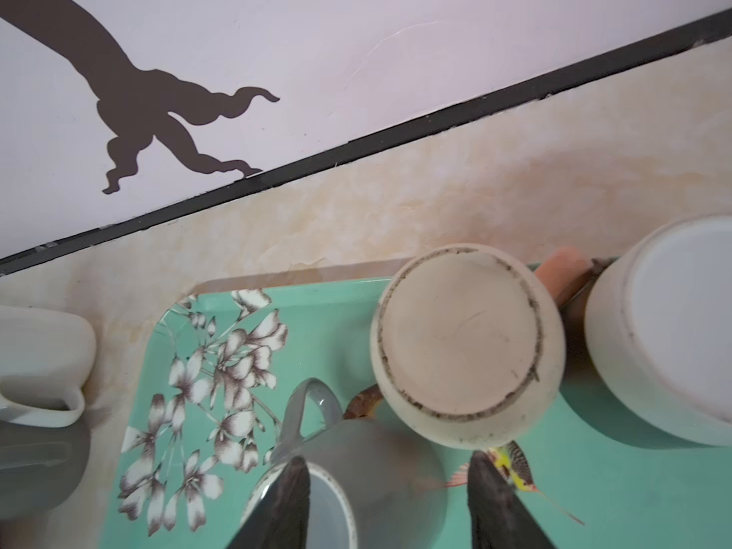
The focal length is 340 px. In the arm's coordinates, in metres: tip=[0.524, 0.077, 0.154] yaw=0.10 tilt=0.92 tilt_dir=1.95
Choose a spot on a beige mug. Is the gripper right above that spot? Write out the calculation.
Beige mug: at (463, 344)
Going straight down, the gripper lands at: (459, 456)
Error right in the image ≈ 0.019 m
Error up in the image ≈ 0.042 m
Image right, in the arm's axes = (cos(yaw), sin(yaw)) = (cos(0.10), sin(0.10)) = (0.995, 0.100)
Image up, in the arm's axes = (-sin(yaw), cos(yaw)) = (-0.100, 0.995)
Move = error right × image right + error up × image up = 0.019 × (0.995, 0.100) + 0.042 × (-0.100, 0.995) = (0.015, 0.044) m
Target = tip + move = (0.524, 0.077) + (0.015, 0.044) = (0.539, 0.121) m
Distance to move = √(0.015² + 0.044²) = 0.046 m
Lined up (within 0.02 m)? 0.046 ≥ 0.02, so no
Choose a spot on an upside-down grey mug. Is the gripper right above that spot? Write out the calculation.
Upside-down grey mug: at (403, 514)
Going straight down, the gripper lands at: (459, 456)
Error right in the image ≈ -0.018 m
Error up in the image ≈ -0.021 m
Image right, in the arm's axes = (cos(yaw), sin(yaw)) = (cos(0.10), sin(0.10)) = (0.995, 0.100)
Image up, in the arm's axes = (-sin(yaw), cos(yaw)) = (-0.100, 0.995)
Move = error right × image right + error up × image up = -0.018 × (0.995, 0.100) + (-0.021) × (-0.100, 0.995) = (-0.016, -0.023) m
Target = tip + move = (0.524, 0.077) + (-0.016, -0.023) = (0.508, 0.054) m
Distance to move = √((-0.016)² + (-0.023)²) = 0.028 m
Lined up (within 0.02 m)? 0.028 ≥ 0.02, so no
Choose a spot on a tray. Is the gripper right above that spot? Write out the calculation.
Tray: at (672, 514)
Going straight down, the gripper lands at: (459, 456)
Error right in the image ≈ 0.107 m
Error up in the image ≈ -0.023 m
Image right, in the arm's axes = (cos(yaw), sin(yaw)) = (cos(0.10), sin(0.10)) = (0.995, 0.100)
Image up, in the arm's axes = (-sin(yaw), cos(yaw)) = (-0.100, 0.995)
Move = error right × image right + error up × image up = 0.107 × (0.995, 0.100) + (-0.023) × (-0.100, 0.995) = (0.109, -0.012) m
Target = tip + move = (0.524, 0.077) + (0.109, -0.012) = (0.633, 0.065) m
Distance to move = √(0.109² + (-0.012)²) = 0.110 m
Lined up (within 0.02 m)? 0.110 ≥ 0.02, so no
